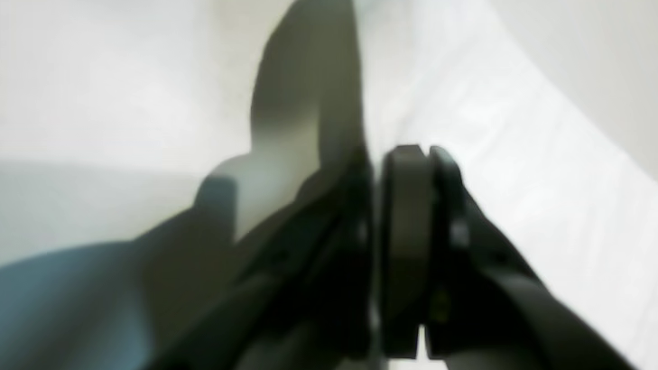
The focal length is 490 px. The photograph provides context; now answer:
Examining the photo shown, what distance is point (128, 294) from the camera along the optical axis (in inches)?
3.83

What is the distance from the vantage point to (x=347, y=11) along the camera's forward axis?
117 millimetres

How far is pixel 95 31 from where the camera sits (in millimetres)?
90

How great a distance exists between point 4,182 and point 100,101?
19 millimetres

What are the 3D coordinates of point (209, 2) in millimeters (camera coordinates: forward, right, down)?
(100, -22, -34)

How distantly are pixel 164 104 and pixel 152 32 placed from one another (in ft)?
0.041

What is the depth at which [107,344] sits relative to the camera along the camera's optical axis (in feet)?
0.316

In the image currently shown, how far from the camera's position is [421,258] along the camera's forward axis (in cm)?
9.4

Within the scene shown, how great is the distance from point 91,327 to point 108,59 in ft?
0.156

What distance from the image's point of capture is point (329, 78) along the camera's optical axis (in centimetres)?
11.6

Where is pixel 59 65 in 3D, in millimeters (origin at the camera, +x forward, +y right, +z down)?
(88, -43, -19)

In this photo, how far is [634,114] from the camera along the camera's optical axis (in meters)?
0.202

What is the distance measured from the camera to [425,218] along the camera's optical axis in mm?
95
